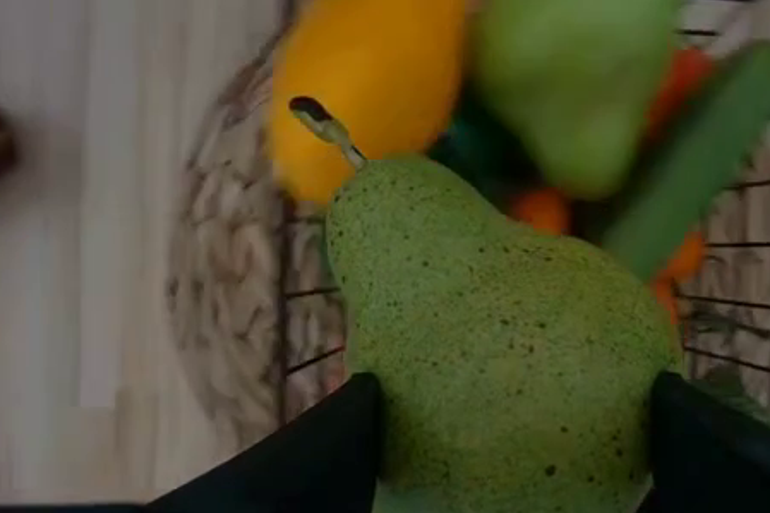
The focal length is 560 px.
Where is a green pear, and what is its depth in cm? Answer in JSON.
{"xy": [573, 48], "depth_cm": 18.6}
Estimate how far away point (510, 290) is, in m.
0.10
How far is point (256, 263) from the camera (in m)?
0.32
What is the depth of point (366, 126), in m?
0.17
